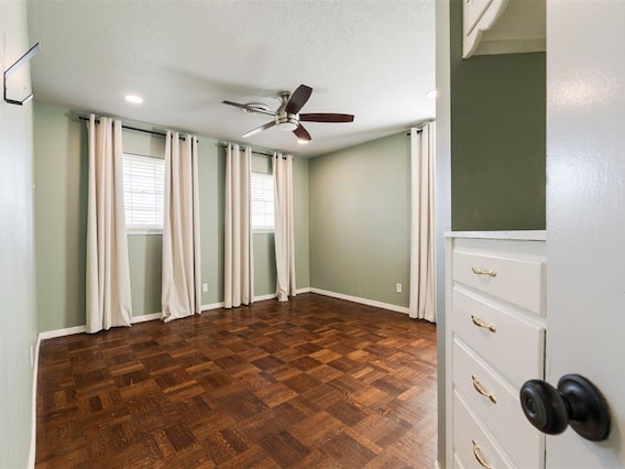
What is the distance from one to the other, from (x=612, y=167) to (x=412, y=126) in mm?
3926

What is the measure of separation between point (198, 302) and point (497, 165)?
3.75 meters

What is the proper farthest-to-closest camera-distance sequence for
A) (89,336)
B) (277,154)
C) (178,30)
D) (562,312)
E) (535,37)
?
(277,154) → (89,336) → (178,30) → (535,37) → (562,312)

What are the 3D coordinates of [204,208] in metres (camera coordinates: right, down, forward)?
(-1.55, -0.37, 4.20)

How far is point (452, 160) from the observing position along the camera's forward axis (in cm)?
120

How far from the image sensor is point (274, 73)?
247cm

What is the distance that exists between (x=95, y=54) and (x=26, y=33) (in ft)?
1.42

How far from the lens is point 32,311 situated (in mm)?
2155

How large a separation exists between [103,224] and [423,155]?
3.82 meters

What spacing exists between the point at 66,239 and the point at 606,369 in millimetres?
4147

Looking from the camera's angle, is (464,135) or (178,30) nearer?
(464,135)

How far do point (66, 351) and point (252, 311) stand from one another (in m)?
2.03

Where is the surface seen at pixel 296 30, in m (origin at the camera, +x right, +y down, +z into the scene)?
(-0.11, -1.36, 1.98)

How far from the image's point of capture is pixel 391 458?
143cm

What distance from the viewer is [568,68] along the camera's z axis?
368 millimetres

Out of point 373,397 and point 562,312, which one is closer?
point 562,312

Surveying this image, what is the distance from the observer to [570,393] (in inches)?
13.4

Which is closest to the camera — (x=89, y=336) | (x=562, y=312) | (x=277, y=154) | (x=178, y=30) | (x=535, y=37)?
(x=562, y=312)

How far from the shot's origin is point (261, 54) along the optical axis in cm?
221

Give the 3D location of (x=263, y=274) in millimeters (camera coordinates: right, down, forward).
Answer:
(-806, 657, 4836)

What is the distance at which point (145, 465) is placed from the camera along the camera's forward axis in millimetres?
1374

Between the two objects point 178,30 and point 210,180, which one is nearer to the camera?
point 178,30

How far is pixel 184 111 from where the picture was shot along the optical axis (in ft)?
10.7
